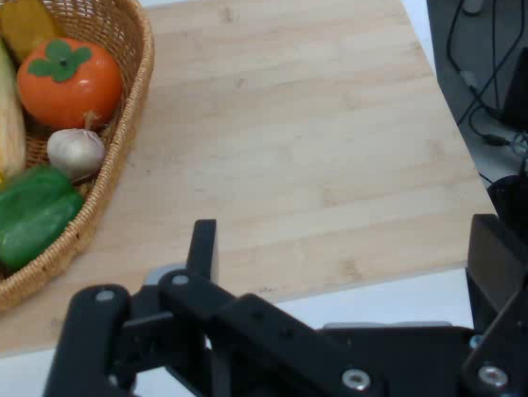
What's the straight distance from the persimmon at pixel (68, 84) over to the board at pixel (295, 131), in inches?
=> Approx. 8.3 inches.
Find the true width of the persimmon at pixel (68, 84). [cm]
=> Approx. 8.9 centimeters.
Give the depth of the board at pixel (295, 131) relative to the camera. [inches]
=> Approx. 21.5 inches.
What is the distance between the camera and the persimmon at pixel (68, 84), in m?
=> Approx. 0.497 meters.
